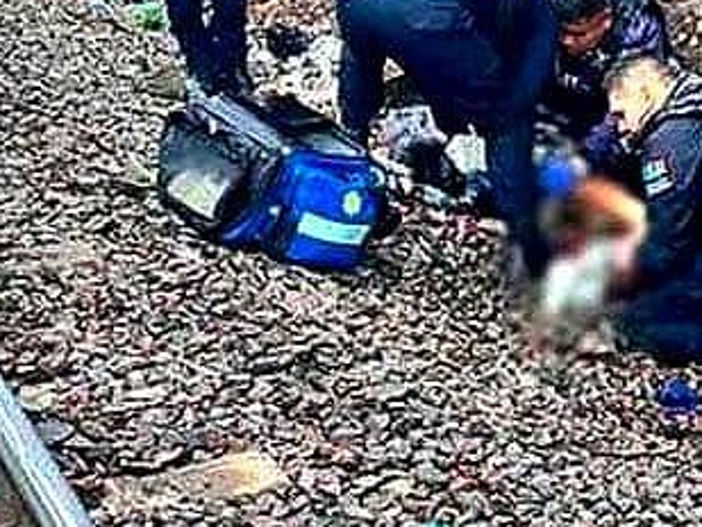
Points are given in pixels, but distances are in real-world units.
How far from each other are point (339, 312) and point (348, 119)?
99 centimetres

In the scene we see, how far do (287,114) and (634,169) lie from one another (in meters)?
3.10

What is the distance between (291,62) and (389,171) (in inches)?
60.9

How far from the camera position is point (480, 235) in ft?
17.6

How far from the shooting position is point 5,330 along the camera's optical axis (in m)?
4.27

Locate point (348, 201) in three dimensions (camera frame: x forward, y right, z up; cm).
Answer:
(492, -1, 19)

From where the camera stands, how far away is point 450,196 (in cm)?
557

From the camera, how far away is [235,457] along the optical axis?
3.79 meters

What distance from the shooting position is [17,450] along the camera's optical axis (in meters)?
3.44

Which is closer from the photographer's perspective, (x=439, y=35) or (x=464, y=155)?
(x=439, y=35)

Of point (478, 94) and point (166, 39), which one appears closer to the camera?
point (478, 94)

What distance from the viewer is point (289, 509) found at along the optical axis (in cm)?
359

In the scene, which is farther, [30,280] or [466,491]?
[30,280]

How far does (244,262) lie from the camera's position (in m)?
4.93

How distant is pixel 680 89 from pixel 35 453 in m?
2.16

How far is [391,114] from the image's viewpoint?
6.27 metres

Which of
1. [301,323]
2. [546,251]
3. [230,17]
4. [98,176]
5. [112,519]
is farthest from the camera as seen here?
[230,17]

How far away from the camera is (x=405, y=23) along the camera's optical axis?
4.73 m

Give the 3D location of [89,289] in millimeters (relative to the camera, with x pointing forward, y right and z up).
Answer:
(4570, -744, -76)

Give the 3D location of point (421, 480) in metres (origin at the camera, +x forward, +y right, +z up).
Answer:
(3.76, 0.16, -0.50)

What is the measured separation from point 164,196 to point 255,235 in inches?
15.7

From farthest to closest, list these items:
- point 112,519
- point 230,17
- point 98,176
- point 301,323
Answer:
point 230,17 > point 98,176 > point 301,323 > point 112,519

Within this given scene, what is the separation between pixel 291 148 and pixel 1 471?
6.02 ft
